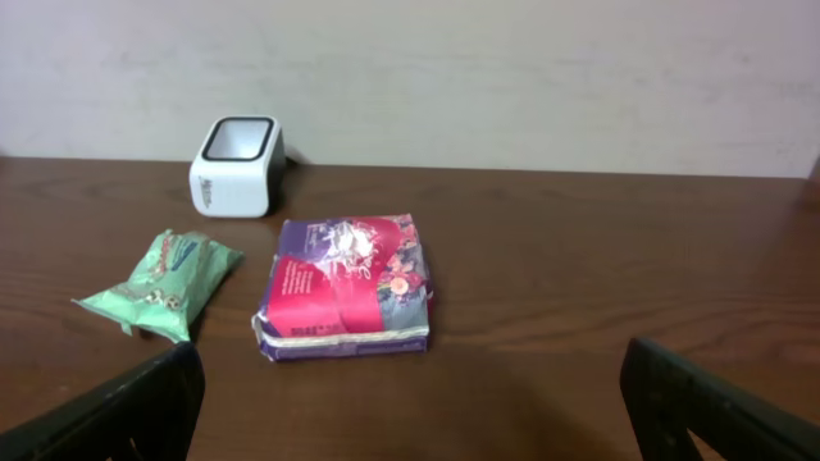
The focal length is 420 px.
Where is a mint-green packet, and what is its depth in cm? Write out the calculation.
Pixel: (155, 302)
Endpoints: (124, 330), (186, 233)
Size in pixels = sqrt((186 - 124)^2 + (330 - 233)^2) = 115 px
Actual size ≈ 9.2 cm
Distance from the camera = focal length * actual size / size in pixels = 420 * 9.2 / 115 = 33.6 cm
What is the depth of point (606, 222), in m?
0.484
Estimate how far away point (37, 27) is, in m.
0.522
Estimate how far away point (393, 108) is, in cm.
56.6
